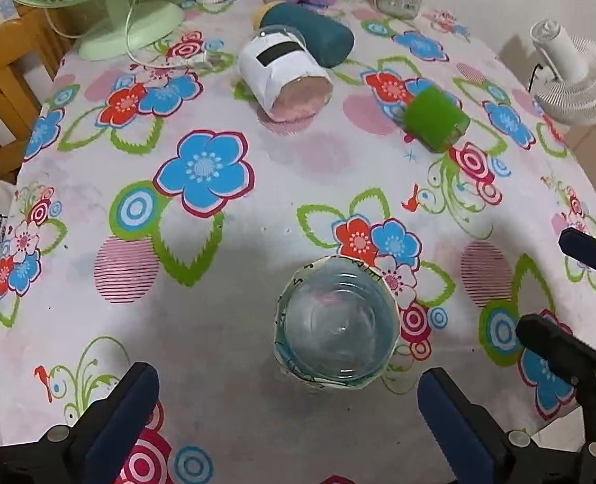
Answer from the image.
the bench at pixel (230, 233) farther than the cup at pixel (339, 323) by	9.1 cm
the point at (146, 371) depth (from camera)	9.7 cm
depth at the point at (481, 409)	7.7 cm
camera-to-point at (373, 239) distance	24.3 cm
distant one of the point at (436, 44), the point at (124, 120)	The point at (436, 44)
nearer the camera, the point at (214, 153) or the point at (173, 88)	The point at (214, 153)
